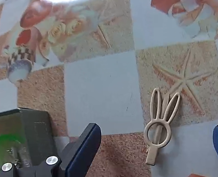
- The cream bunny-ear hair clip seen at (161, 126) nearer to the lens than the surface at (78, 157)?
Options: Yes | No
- No
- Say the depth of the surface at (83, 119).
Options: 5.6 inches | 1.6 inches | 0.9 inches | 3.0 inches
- 5.6 inches
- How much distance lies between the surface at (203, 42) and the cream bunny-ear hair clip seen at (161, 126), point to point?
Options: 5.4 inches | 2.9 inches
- 2.9 inches
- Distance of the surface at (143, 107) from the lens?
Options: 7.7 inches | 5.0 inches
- 5.0 inches
